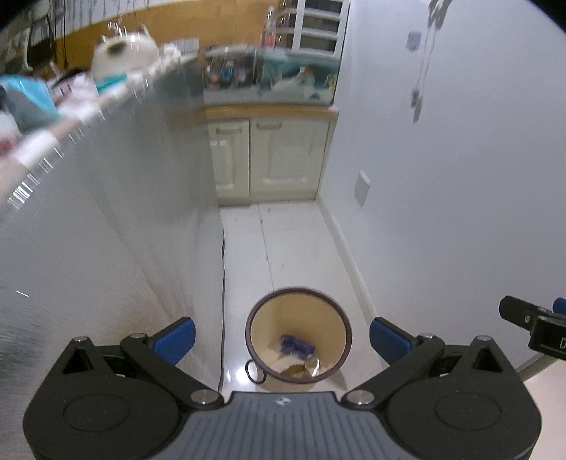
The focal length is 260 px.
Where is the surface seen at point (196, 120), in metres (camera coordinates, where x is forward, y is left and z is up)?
(0.658, 0.248, 0.394)

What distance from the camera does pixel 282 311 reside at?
0.719 m

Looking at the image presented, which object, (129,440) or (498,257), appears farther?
(498,257)

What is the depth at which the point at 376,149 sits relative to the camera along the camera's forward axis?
30.26 inches

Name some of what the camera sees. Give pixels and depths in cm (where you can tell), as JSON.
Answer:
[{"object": "white teapot", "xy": [123, 53]}, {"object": "white tiled floor", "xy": [283, 241], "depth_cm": 117.4}, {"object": "blue wrapper", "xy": [297, 346], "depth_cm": 79.3}]

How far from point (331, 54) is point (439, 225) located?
2.758ft

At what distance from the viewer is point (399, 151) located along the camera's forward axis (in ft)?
2.140

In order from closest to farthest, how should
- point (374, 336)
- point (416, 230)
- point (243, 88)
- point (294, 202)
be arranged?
1. point (374, 336)
2. point (416, 230)
3. point (243, 88)
4. point (294, 202)

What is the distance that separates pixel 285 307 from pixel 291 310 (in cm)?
2.7

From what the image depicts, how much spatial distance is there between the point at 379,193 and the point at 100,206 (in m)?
0.788

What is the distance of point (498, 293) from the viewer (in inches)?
14.59

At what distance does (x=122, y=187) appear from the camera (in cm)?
22.5

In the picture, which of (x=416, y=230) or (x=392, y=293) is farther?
(x=392, y=293)

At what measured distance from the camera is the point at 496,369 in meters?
0.060

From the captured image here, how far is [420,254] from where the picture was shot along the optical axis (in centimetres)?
62.4

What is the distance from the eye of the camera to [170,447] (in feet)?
0.134

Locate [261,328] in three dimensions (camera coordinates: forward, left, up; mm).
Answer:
(703, 56, -193)

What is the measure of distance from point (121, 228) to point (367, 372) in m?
0.832
